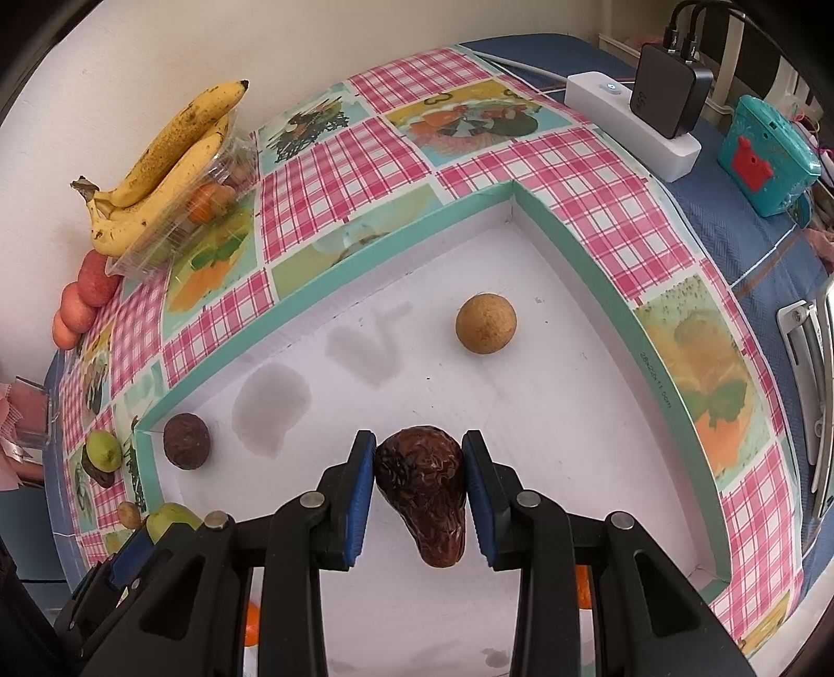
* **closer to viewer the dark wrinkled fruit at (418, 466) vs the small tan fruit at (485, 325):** the dark wrinkled fruit
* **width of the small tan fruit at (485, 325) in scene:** 3 cm
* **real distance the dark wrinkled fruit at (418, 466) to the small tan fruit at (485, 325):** 6 cm
